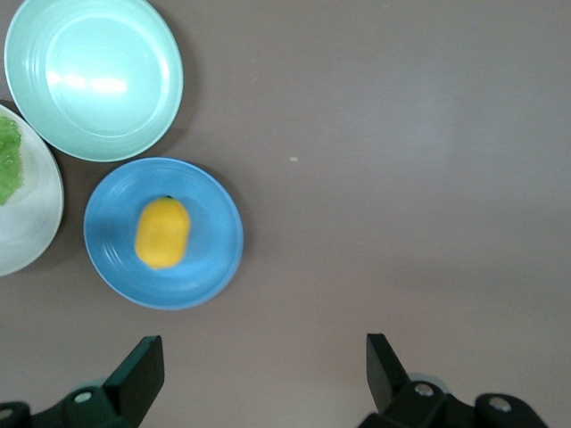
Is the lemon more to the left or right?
left

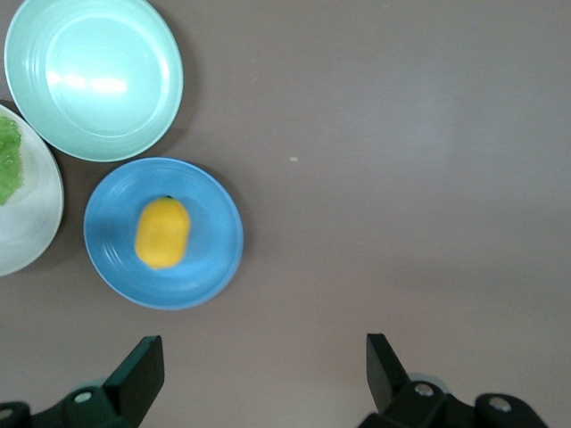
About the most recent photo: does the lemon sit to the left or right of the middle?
left

